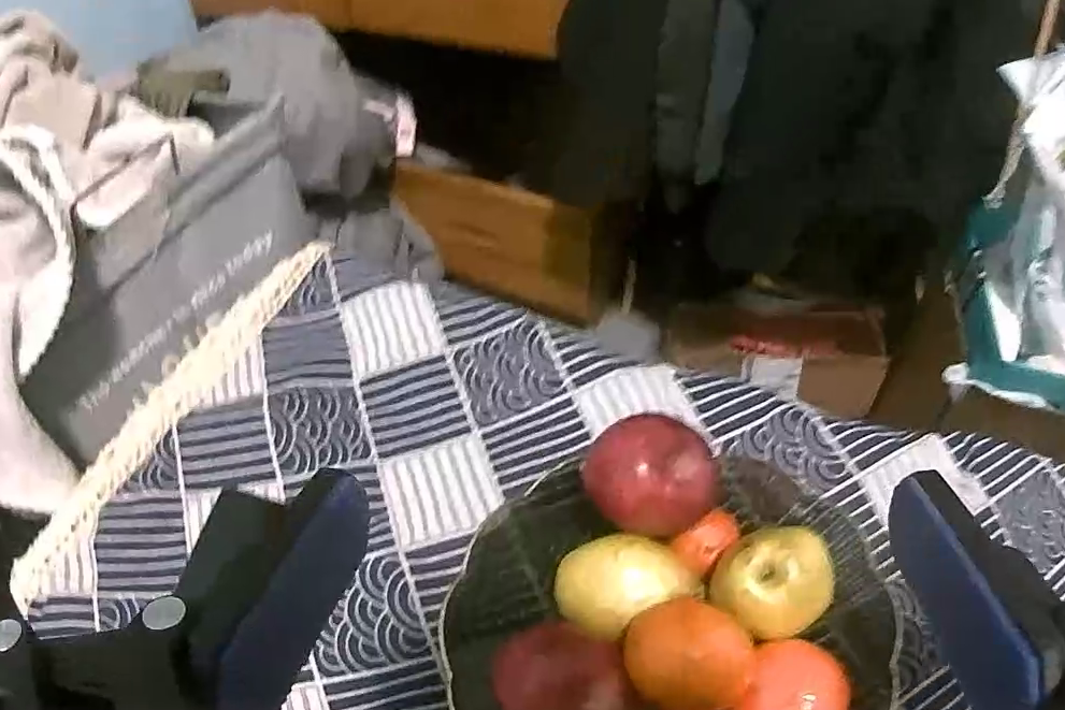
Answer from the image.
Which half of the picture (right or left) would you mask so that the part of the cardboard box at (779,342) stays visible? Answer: left
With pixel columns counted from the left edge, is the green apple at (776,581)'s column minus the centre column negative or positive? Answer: positive
